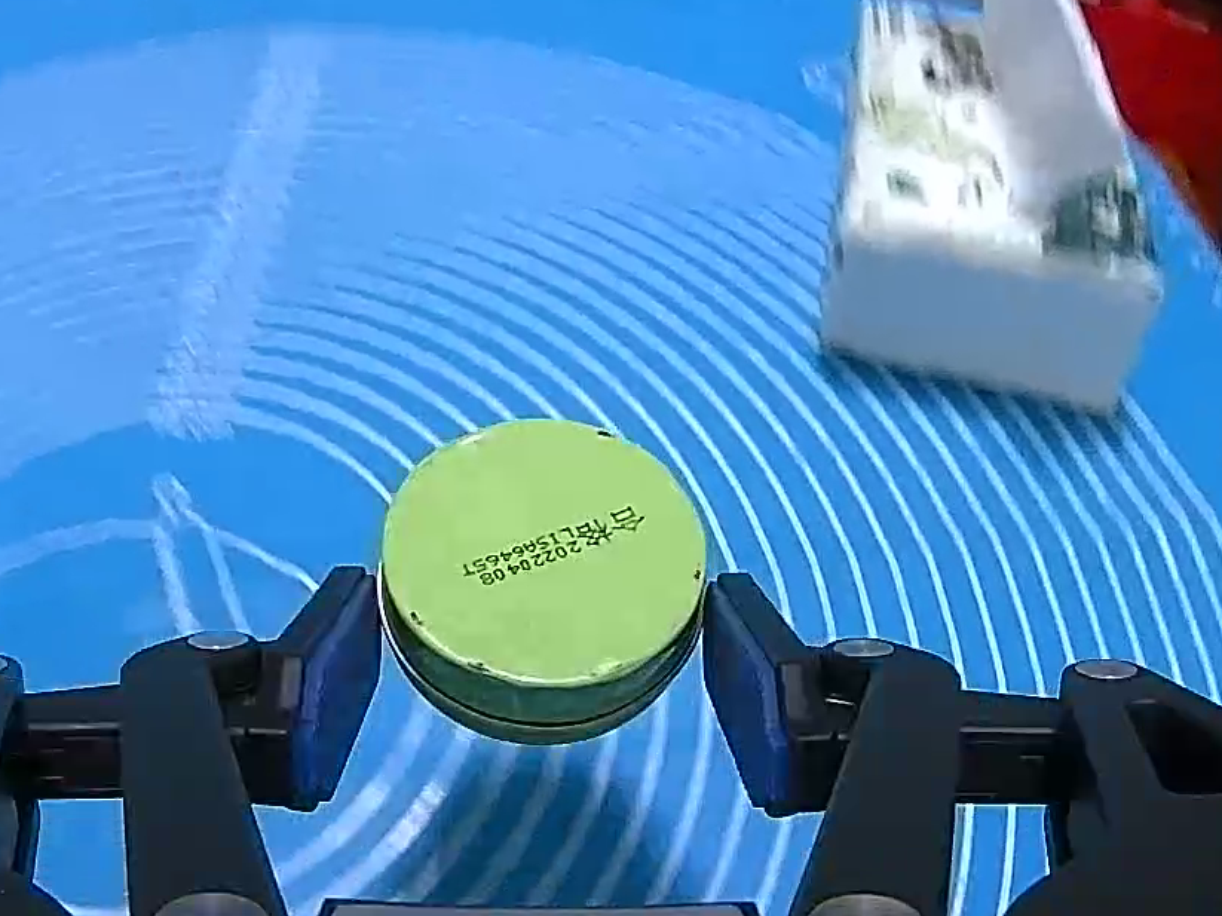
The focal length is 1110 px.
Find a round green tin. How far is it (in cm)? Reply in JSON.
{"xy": [545, 560], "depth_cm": 12.6}
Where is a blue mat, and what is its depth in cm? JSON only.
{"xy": [256, 226], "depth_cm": 33.6}
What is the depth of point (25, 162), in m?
0.359
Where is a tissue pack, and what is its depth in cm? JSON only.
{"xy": [983, 256], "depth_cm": 26.4}
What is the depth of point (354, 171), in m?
0.357
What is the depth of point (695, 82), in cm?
40.8
